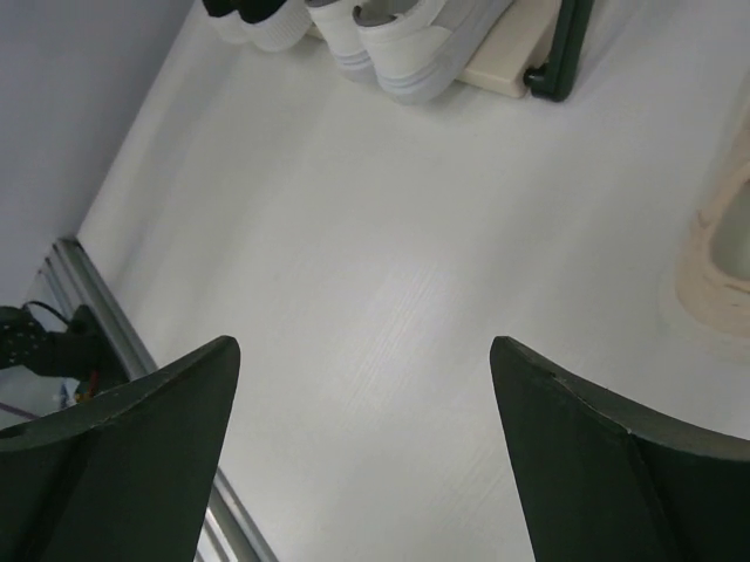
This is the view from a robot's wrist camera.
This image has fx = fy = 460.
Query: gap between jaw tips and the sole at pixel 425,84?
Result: It measures 28.8 centimeters.
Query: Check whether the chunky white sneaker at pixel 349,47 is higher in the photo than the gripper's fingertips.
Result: Yes.
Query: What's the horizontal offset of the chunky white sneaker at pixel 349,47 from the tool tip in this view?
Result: Should be 1.7 centimeters to the left.
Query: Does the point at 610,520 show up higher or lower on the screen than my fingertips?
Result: In the image, the point at 610,520 appears lower than the fingertips.
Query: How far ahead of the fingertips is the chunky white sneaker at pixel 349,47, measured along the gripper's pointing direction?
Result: Around 33.0 centimeters forward.
